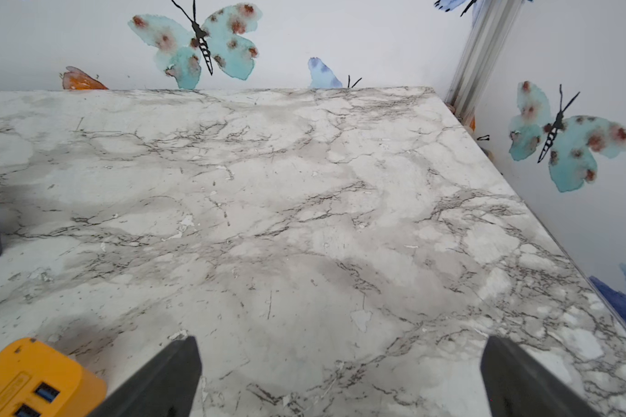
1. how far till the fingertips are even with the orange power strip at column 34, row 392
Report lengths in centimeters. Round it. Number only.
3
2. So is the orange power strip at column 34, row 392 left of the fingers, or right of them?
left
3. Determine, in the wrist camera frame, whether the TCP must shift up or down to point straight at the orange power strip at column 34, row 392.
down
